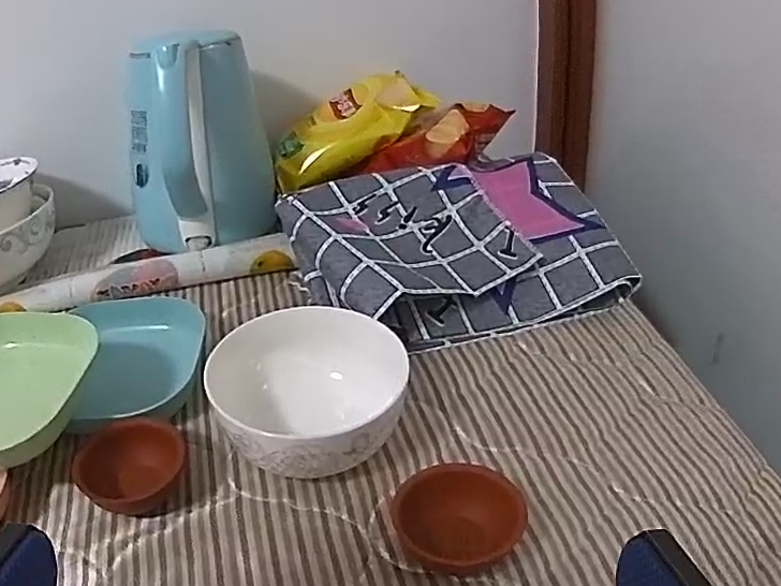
Q: To centre the blue kettle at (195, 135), which direction would be counterproductive to pan, left or right?
A: Right.
Q: If this photo were cut into a left photo and a right photo, which one, right or left, would the blue kettle mostly be missing from?
A: Right.
